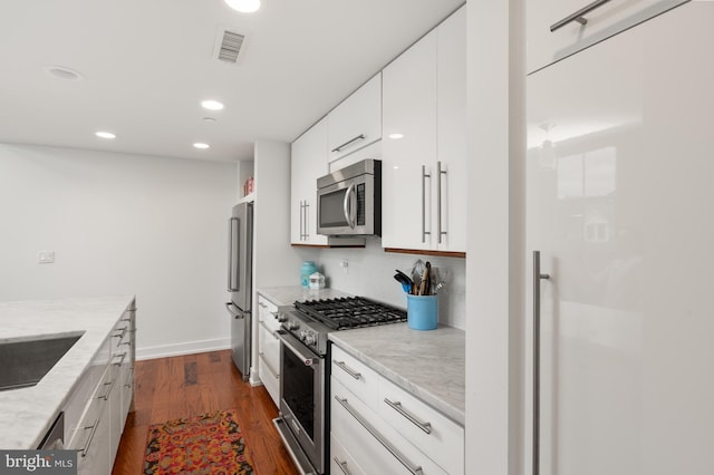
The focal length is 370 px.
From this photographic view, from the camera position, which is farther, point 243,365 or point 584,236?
point 243,365

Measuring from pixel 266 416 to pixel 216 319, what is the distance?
6.65 feet

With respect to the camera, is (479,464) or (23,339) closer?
(479,464)

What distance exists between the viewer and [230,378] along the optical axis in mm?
3652

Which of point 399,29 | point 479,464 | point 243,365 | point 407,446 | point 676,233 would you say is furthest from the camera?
point 243,365

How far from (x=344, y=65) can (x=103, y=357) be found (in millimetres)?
1952

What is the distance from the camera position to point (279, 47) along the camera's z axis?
5.94ft

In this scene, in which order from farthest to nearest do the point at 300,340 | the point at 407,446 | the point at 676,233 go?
the point at 300,340
the point at 407,446
the point at 676,233

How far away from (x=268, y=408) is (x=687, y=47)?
321cm

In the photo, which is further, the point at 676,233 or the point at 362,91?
the point at 362,91

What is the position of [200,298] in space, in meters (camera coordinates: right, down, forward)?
(-1.93, 0.75, 4.50)

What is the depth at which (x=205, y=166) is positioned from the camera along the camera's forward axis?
4535 millimetres

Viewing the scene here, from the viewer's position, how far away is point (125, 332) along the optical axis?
2.57 m

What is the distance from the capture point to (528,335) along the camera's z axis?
84 centimetres

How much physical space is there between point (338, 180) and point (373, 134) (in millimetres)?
388

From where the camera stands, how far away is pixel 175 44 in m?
1.78

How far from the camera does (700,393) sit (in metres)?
0.57

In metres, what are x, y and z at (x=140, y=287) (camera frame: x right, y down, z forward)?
(-2.51, 0.57, 4.23)

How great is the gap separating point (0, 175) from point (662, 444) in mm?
5278

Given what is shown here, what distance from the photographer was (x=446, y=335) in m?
1.82

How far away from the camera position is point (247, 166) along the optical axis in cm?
458

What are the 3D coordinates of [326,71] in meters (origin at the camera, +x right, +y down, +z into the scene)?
(-0.18, -0.95, 2.10)

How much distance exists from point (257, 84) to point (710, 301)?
2.30m
